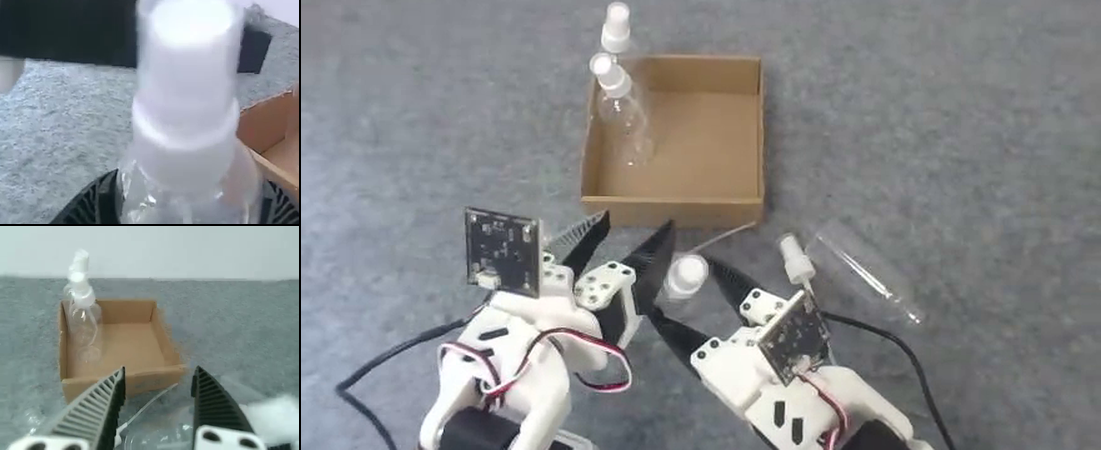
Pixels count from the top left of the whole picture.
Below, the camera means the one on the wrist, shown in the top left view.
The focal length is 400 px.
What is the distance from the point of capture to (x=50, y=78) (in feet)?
1.445

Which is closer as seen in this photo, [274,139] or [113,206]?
[113,206]

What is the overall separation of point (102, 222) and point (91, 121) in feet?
0.878

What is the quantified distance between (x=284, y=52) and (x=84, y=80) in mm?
236

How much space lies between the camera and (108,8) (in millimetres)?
87

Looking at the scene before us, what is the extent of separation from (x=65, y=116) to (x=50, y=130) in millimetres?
22

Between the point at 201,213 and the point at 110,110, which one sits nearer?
the point at 201,213

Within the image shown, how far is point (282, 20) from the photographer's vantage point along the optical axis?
1.789ft

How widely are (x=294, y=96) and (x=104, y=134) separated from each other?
16.4 centimetres

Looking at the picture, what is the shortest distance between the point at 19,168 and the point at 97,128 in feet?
0.232

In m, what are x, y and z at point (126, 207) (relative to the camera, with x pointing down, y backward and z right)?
(0.026, -0.114, -0.006)

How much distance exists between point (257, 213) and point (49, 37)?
2.85 inches

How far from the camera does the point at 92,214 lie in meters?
0.108

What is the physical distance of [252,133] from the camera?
304mm

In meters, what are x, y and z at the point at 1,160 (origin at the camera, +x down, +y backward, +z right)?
(0.038, -0.340, -0.116)

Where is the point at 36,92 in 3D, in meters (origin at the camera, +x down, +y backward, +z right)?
(-0.020, -0.420, -0.111)

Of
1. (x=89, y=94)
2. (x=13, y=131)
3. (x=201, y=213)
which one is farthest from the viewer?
(x=89, y=94)

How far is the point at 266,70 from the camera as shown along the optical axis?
17.16 inches

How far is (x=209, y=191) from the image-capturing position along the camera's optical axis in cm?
10.5

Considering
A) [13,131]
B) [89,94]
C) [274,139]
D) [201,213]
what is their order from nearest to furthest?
[201,213], [274,139], [13,131], [89,94]

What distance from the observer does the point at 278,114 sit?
31.5 cm

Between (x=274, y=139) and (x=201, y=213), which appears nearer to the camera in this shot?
(x=201, y=213)

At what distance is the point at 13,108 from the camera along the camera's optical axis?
399 mm
